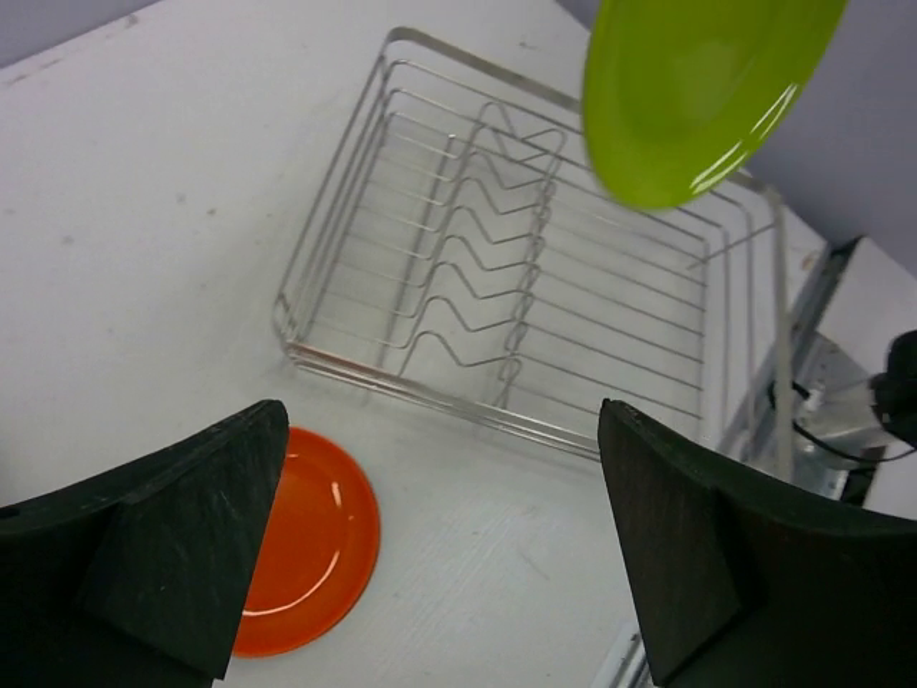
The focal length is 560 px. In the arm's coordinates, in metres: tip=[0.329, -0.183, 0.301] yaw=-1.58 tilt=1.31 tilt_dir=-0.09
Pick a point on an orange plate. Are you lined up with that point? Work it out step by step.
Orange plate: pixel (320, 548)
Going straight down, the gripper lands at: (338, 530)
Offset right in the image: about -0.012 m
Offset up in the image: about -0.012 m
Image right, in the arm's axes = (cos(yaw), sin(yaw)) = (cos(-1.58), sin(-1.58)) = (-0.009, -1.000)
Image up, in the arm's axes = (-sin(yaw), cos(yaw)) = (1.000, -0.009)
Move = offset right * image right + offset up * image up = -0.012 * (-0.009, -1.000) + (-0.012) * (1.000, -0.009) = (-0.012, 0.012) m
Goal = tip + move = (0.329, -0.183) + (-0.012, 0.012) = (0.317, -0.171) m
Length of the move = sqrt((-0.012)^2 + 0.012^2) = 0.017 m
Lined up (within 0.02 m)? 0.017 < 0.02, so yes
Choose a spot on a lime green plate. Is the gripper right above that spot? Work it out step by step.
Lime green plate: pixel (689, 82)
Going straight down, the gripper lands at: (338, 530)
Offset right in the image: about 0.110 m
Offset up in the image: about 0.158 m
Image right, in the arm's axes = (cos(yaw), sin(yaw)) = (cos(-1.58), sin(-1.58)) = (-0.009, -1.000)
Image up, in the arm's axes = (-sin(yaw), cos(yaw)) = (1.000, -0.009)
Move = offset right * image right + offset up * image up = 0.110 * (-0.009, -1.000) + 0.158 * (1.000, -0.009) = (0.157, -0.111) m
Goal = tip + move = (0.329, -0.183) + (0.157, -0.111) = (0.486, -0.294) m
Length of the move = sqrt(0.157^2 + (-0.111)^2) = 0.192 m
Lined up (within 0.02 m)? 0.192 >= 0.02, so no
